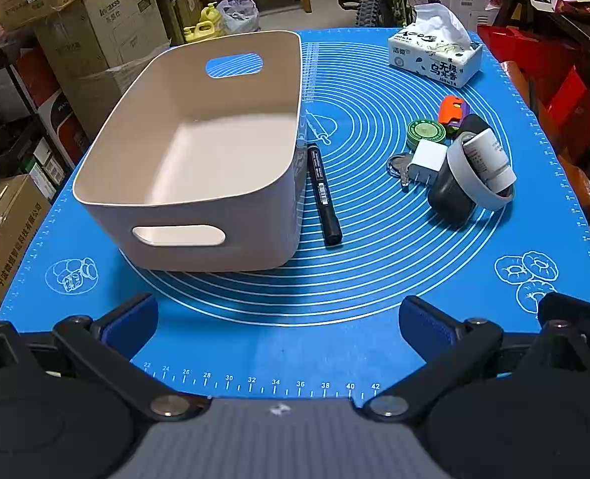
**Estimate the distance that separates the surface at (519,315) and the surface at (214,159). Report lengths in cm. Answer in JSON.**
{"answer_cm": 38.9}

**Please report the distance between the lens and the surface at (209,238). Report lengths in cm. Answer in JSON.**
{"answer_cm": 30.5}

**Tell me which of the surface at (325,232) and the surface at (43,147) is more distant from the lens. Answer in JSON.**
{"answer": "surface at (43,147)"}

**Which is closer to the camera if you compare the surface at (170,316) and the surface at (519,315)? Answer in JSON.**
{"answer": "surface at (519,315)"}

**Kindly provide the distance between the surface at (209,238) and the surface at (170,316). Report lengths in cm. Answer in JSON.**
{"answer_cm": 9.2}

